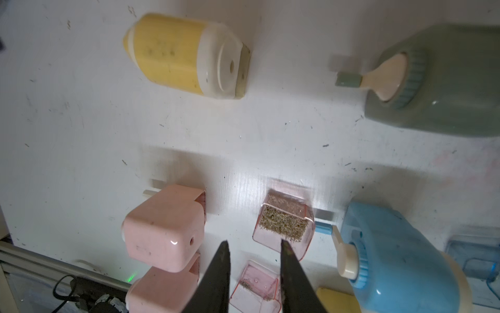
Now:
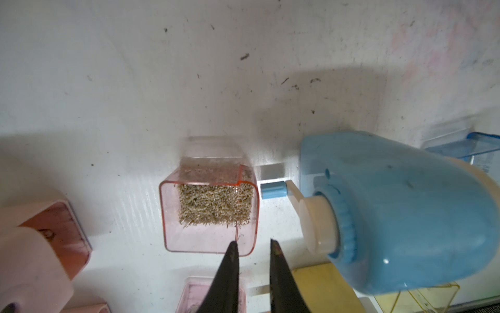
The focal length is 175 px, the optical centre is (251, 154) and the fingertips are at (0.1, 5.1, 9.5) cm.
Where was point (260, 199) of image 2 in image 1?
[314, 231]
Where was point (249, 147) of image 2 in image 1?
[313, 195]
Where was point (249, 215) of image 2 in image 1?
[301, 237]
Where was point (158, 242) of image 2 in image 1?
[241, 231]
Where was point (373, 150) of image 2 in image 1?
[394, 230]
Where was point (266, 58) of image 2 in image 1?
[338, 149]
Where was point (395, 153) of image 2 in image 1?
[407, 239]
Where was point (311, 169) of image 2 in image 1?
[352, 223]
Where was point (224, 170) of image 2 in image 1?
[294, 204]
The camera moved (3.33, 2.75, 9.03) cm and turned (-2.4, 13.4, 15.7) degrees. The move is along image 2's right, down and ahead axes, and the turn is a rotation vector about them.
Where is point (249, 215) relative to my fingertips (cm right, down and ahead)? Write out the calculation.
In image 1: (301, 237)
Lens distortion: small, but non-square pixels can throw off triangulation
Depth ~ 14.8 cm
Right of the camera ~ -0.2 cm
Down from the camera ~ 4.8 cm
Offset = (right, down, depth) - fingertips = (-0.2, 4.8, 14.8) - (0.1, 5.1, 9.5) = (-0.3, -0.3, 5.3) cm
Between the fingers? no
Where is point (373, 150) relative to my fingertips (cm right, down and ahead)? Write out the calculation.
In image 1: (394, 230)
Lens distortion: small, but non-square pixels can throw off triangulation
Depth ~ 9.5 cm
Right of the camera = (x - centre x) * depth / focal length = (373 - 251) * 9.5 / 175 = 6.6 cm
Down from the camera = (y - centre y) * depth / focal length = (150 - 154) * 9.5 / 175 = -0.2 cm
Offset = (right, down, depth) - fingertips = (6.6, -0.2, 9.5) - (0.1, 5.1, 9.5) = (6.5, -5.3, 0.0) cm
Between the fingers? no
